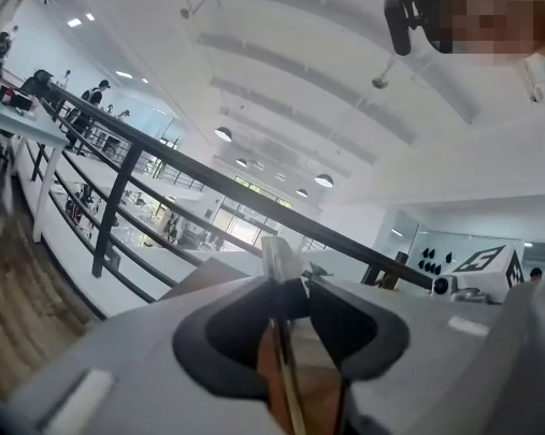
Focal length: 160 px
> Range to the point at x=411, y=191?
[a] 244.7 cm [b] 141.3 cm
a
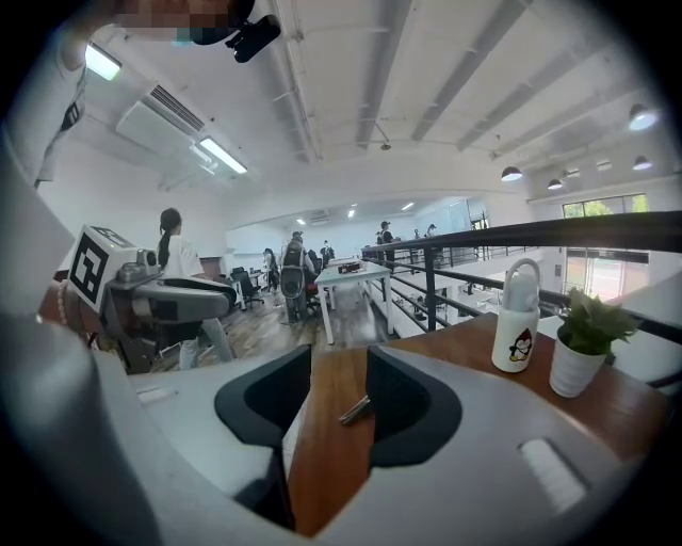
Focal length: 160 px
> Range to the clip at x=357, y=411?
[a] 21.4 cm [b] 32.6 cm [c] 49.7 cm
a
